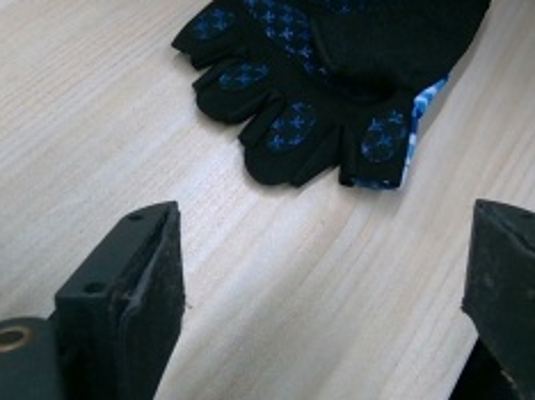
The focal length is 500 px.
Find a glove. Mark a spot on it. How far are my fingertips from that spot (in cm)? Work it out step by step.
Where the fingertips would meet: pixel (330, 232), depth ≈ 11.4 cm
Glove: pixel (330, 44), depth ≈ 17.1 cm
Ahead = object depth - fingertip depth = 17.1 - 11.4 = 5.7 cm
Right of the fingertips ≈ 0.5 cm
Down from the fingertips ≈ -6.1 cm
Distance = sqrt(ahead^2 + right^2 + down^2) = sqrt(5.7^2 + 0.5^2 + (-6.1)^2) = 8.4 cm
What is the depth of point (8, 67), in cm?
16.2
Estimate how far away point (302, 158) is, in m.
0.15
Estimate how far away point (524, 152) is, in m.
0.18
